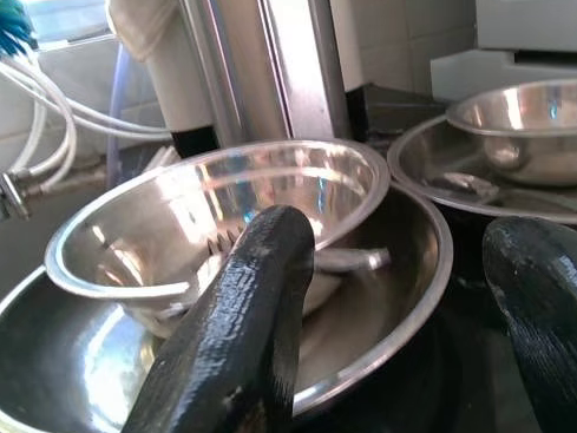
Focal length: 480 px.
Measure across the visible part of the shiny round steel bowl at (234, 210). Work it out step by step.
Real span ≈ 13.3 cm
Endpoints: (58, 284), (374, 152)
Span in the image = √((374 − 58)² + (284 − 152)²) = 342 px
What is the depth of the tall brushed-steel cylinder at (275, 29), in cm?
34.9
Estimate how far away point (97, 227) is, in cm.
21.2
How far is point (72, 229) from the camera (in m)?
0.202
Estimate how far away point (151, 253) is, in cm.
22.2
